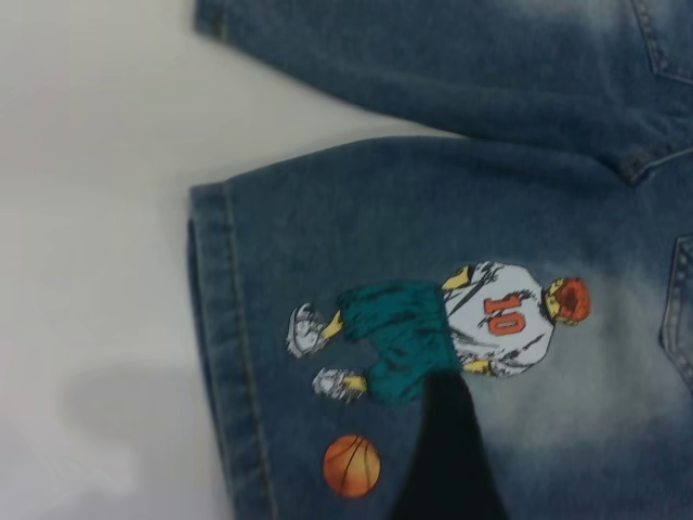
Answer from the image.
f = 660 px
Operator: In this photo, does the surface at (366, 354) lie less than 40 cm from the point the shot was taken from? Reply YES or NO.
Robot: YES.
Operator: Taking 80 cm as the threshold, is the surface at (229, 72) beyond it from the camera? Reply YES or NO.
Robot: NO.
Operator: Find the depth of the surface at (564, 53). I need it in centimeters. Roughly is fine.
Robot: 36
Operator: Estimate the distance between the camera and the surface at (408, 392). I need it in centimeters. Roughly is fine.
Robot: 31
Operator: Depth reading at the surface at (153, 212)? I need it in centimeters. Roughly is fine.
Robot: 31
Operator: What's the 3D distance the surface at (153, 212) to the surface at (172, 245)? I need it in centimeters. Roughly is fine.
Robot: 2
